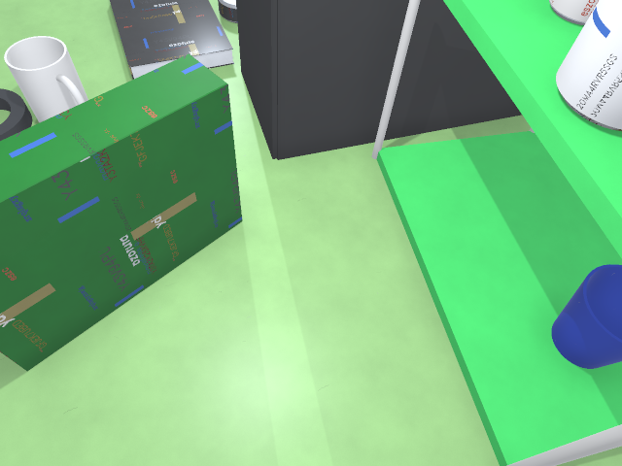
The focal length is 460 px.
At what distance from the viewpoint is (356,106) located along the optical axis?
24.67 inches

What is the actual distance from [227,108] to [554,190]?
471 millimetres

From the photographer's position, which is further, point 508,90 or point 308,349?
point 308,349

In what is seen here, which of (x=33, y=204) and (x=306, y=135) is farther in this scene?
(x=306, y=135)

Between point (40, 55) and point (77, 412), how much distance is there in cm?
49.2

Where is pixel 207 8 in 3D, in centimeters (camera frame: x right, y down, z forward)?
(-18.7, -40.6, 82.7)

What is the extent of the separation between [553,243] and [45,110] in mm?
709

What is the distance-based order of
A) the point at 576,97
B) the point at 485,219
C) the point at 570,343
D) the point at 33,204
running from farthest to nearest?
1. the point at 485,219
2. the point at 570,343
3. the point at 33,204
4. the point at 576,97

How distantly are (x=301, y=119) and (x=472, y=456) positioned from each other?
1.454 feet

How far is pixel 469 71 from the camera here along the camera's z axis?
0.64 m

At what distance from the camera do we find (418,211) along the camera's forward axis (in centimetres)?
60.7

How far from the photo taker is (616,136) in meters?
0.31

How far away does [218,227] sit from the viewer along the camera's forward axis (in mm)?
566

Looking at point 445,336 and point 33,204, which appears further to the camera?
point 445,336

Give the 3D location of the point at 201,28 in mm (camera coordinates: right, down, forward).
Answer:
(-189, -353, 790)

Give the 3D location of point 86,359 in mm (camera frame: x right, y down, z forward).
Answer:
(-238, 135, 486)

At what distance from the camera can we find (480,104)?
2.307ft

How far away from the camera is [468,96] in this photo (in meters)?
0.68

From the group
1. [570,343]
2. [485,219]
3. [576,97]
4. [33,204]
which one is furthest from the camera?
[485,219]

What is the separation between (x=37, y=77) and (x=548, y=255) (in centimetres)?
69.5

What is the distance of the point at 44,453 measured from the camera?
0.43 metres

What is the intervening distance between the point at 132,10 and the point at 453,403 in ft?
2.65

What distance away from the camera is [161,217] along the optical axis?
1.559 feet
